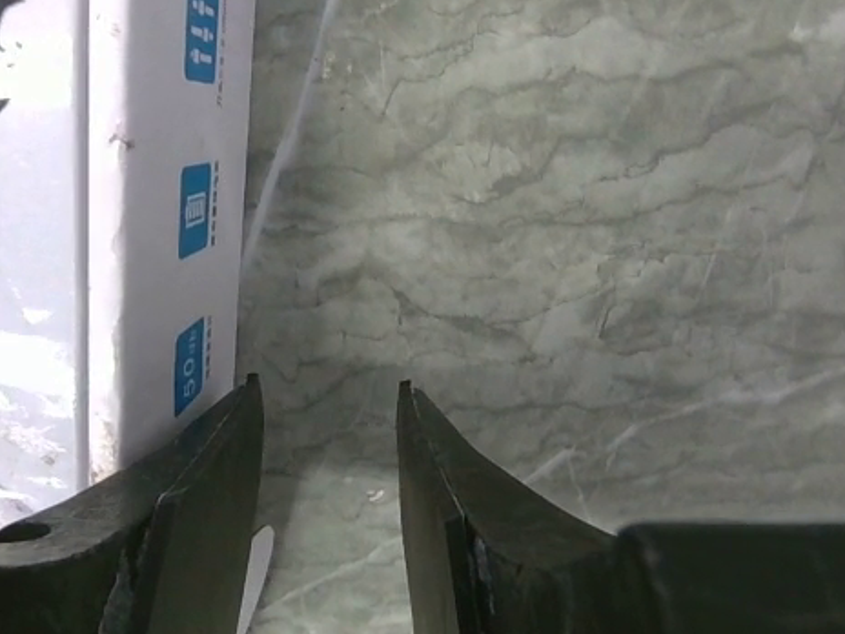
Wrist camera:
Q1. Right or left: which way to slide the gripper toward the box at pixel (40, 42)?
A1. left

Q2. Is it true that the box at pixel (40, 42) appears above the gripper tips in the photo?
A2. yes

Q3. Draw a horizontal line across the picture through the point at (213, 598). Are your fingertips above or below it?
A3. above

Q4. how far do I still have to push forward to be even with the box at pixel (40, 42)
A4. 0.6 cm

